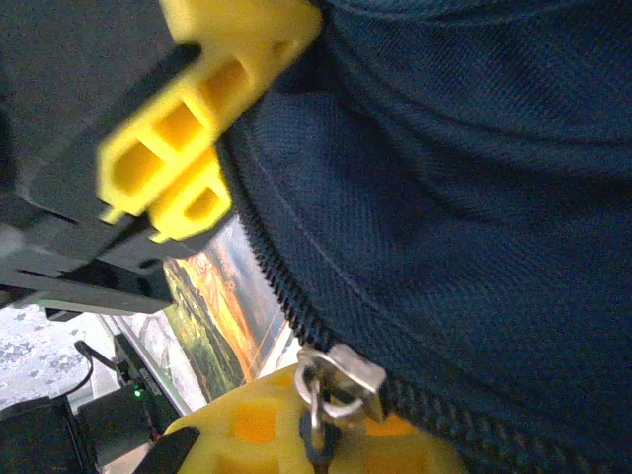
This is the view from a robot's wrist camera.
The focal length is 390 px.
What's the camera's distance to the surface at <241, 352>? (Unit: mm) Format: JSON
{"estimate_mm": 219}
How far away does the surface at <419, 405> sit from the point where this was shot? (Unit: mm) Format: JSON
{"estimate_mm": 61}
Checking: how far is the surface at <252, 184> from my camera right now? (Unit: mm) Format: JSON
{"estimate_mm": 84}
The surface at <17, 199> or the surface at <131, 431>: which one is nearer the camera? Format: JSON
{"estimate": "surface at <17, 199>"}
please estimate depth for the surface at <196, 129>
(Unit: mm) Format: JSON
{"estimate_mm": 76}
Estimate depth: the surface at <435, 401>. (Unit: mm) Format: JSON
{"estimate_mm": 60}
